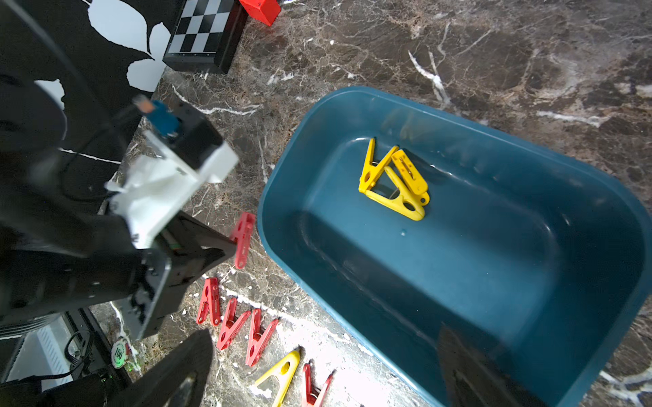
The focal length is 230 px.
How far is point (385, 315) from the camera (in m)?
0.214
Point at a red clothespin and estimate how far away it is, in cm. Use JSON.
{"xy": [259, 340], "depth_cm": 25.6}
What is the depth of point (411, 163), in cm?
22.0
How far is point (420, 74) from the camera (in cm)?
25.2
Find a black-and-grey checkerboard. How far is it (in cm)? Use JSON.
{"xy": [204, 16], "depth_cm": 38.1}
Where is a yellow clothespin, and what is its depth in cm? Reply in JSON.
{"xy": [415, 181], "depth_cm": 21.4}
